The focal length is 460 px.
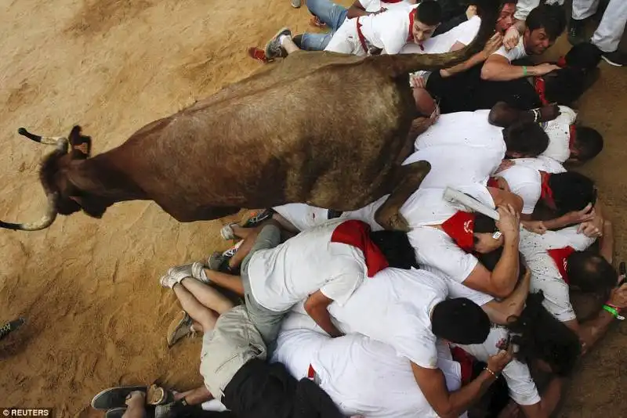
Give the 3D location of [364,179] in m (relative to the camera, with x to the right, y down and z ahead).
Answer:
(0.36, -0.21, 3.23)

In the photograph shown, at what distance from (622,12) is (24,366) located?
274 inches

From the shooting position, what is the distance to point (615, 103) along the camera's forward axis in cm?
480

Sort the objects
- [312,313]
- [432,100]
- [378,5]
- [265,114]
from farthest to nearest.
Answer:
[378,5], [432,100], [312,313], [265,114]

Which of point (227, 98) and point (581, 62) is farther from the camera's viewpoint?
point (581, 62)

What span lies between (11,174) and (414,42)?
5030mm

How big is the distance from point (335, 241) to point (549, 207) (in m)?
2.09

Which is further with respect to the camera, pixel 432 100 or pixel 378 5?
pixel 378 5

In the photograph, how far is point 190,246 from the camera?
482 centimetres

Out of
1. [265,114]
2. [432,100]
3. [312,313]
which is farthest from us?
[432,100]

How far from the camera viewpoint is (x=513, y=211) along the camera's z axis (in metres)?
3.39

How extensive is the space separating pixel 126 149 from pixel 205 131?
657 millimetres

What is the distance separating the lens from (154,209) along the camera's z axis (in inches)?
199

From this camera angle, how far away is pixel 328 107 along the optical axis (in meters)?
2.91

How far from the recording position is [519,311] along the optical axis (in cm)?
330

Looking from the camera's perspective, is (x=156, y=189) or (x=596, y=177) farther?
(x=596, y=177)

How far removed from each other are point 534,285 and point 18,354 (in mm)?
4779

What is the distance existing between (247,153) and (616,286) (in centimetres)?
309

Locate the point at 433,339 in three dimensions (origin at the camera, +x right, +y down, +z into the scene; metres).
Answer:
(0.79, 0.86, 3.01)

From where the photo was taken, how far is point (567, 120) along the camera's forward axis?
414 cm

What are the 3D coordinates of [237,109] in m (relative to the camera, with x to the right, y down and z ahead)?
(-0.49, -0.65, 2.98)

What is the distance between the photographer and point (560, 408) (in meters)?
3.60

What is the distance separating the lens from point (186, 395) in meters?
4.04
